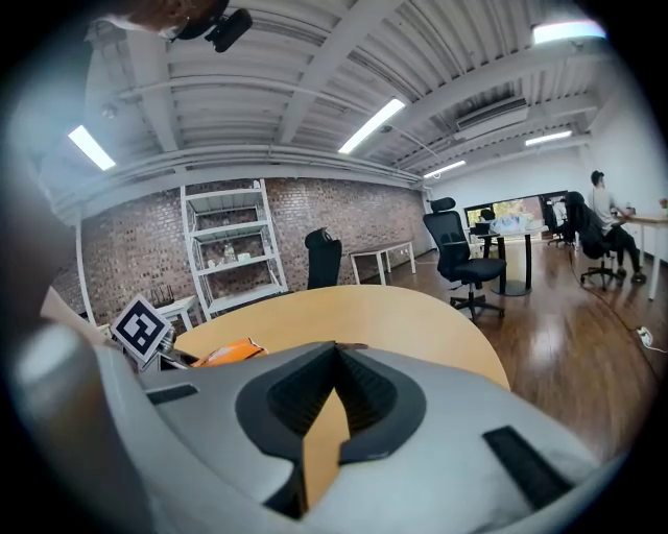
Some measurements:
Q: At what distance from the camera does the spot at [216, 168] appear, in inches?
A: About 73.3 in
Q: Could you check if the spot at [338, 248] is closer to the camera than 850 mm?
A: No
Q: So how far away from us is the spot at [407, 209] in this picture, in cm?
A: About 446.3 cm
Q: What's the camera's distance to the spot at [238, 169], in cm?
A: About 204.4 cm
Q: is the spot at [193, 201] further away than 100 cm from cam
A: Yes
